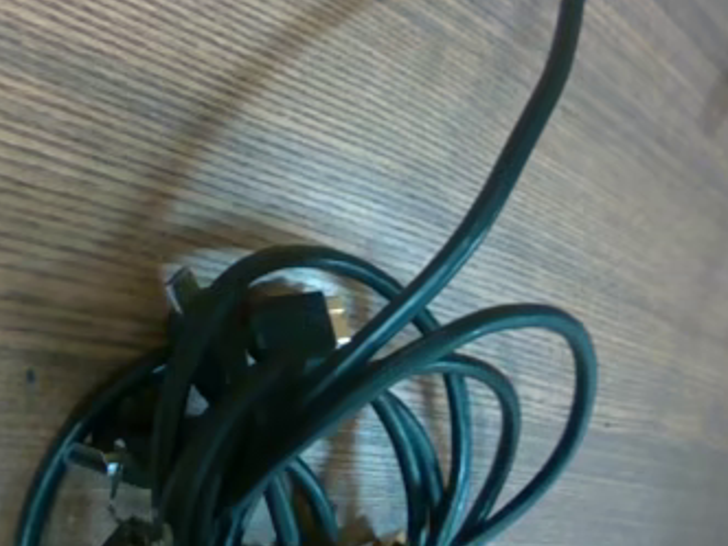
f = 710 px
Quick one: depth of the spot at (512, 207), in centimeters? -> Around 23.9 centimeters
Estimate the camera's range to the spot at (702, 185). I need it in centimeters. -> Around 32.6 centimeters
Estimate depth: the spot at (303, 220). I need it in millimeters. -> Around 181 millimeters
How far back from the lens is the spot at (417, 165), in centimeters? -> Around 20.6 centimeters
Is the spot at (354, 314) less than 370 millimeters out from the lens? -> Yes
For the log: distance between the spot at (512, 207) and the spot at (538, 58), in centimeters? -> Around 4.6 centimeters
